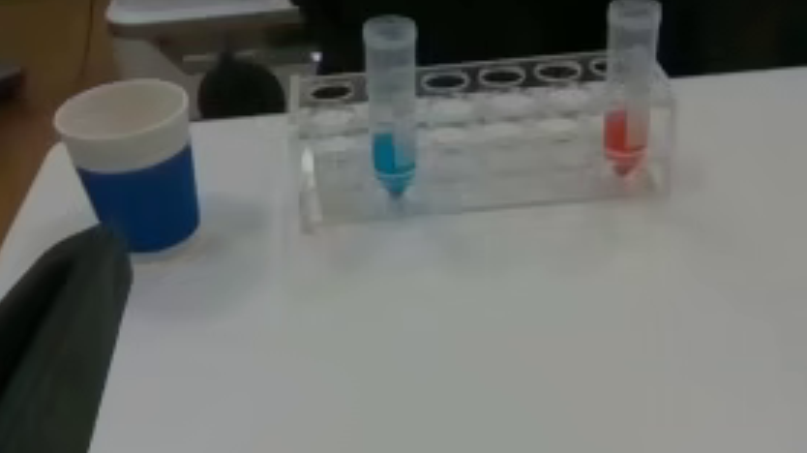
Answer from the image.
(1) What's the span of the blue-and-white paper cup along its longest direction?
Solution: Approx. 106mm.
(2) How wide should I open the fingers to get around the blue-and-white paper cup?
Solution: Approx. 66mm.
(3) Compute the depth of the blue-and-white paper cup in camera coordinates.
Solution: Approx. 572mm.
